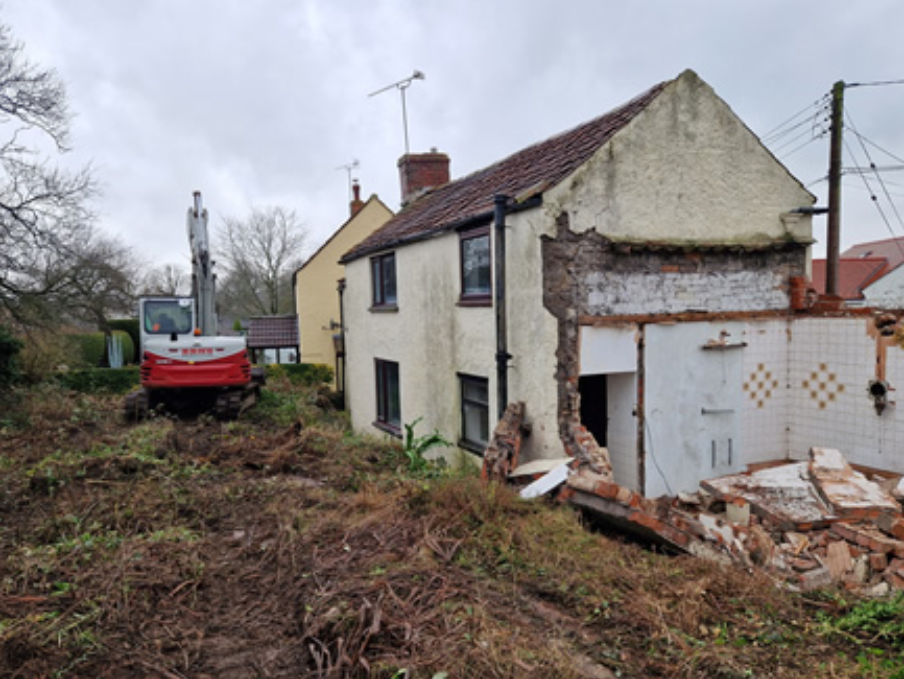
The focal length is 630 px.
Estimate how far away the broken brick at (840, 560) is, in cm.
595.3
